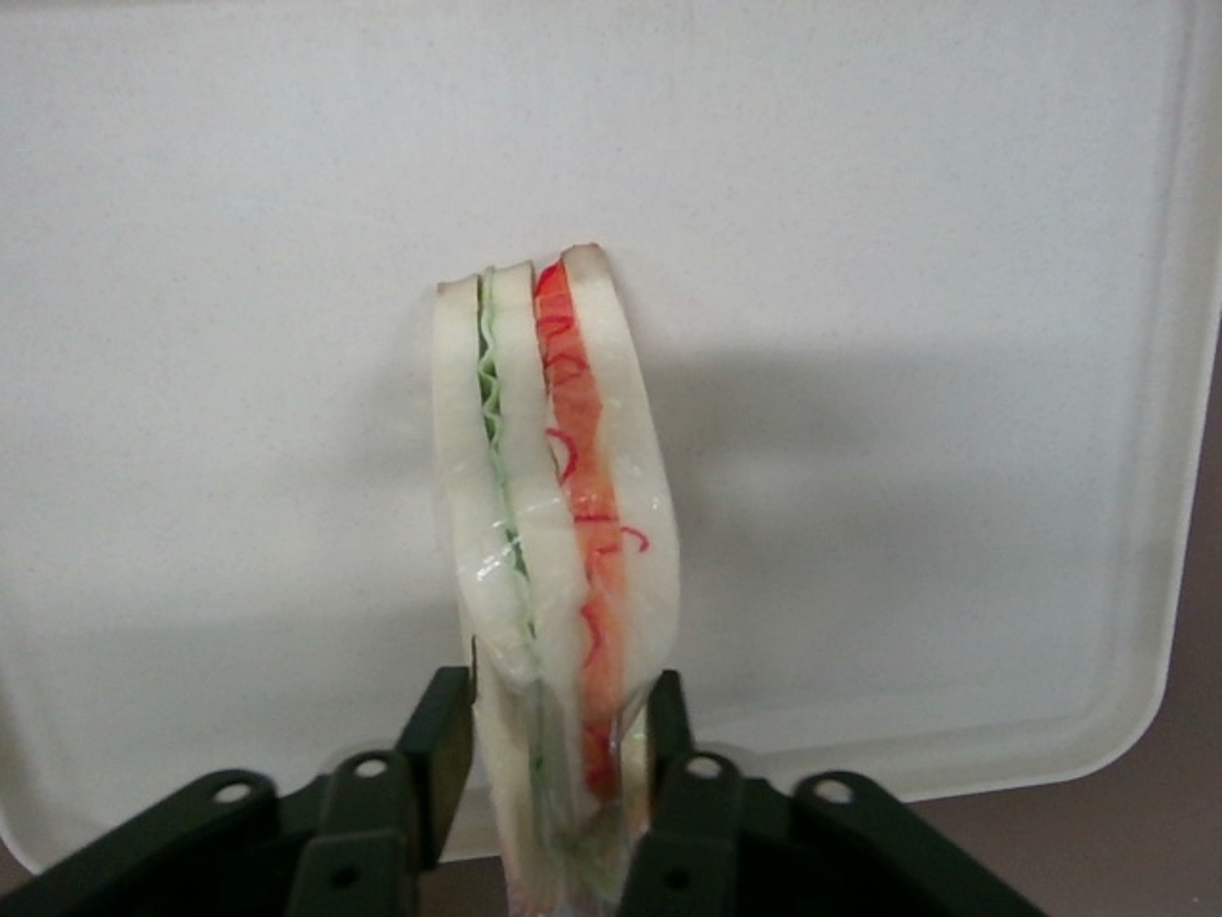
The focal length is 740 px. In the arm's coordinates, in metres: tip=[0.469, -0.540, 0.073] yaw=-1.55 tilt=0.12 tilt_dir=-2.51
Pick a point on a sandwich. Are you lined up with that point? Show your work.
Sandwich: at (554, 554)
Where the gripper would land: (561, 705)
Error right in the image ≈ 0.000 m
Error up in the image ≈ 0.036 m
Image right, in the arm's axes = (cos(yaw), sin(yaw)) = (cos(-1.55), sin(-1.55)) = (0.021, -1.000)
Image up, in the arm's axes = (-sin(yaw), cos(yaw)) = (1.000, 0.021)
Move = error right * image right + error up * image up = 0.000 * (0.021, -1.000) + 0.036 * (1.000, 0.021) = (0.036, 0.001) m
New position = tip + move = (0.469, -0.540) + (0.036, 0.001) = (0.505, -0.539) m
Distance to move = sqrt(0.036^2 + 0.001^2) = 0.036 m
Lined up (within 0.02 m)? 0.036 >= 0.02, so no
